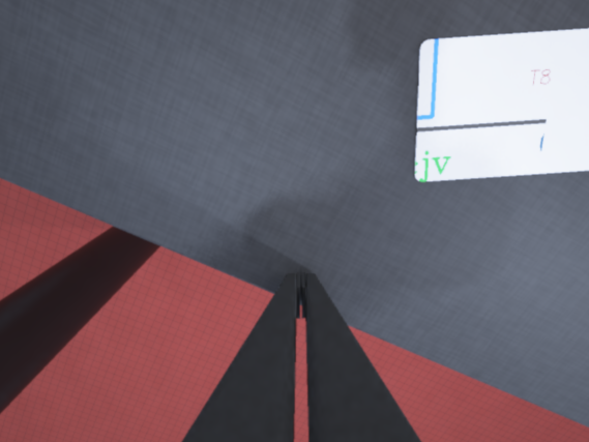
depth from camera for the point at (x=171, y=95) The camera is 5.3 in from the point at (x=171, y=95).
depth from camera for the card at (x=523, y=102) The camera is 5.3 in from the card at (x=523, y=102).
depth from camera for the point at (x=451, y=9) The camera is 4.9 in from the point at (x=451, y=9).
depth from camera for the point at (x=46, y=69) The camera is 5.2 in from the point at (x=46, y=69).
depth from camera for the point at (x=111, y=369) The camera is 39.0 in from the point at (x=111, y=369).
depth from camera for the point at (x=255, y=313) The camera is 36.7 in from the point at (x=255, y=313).
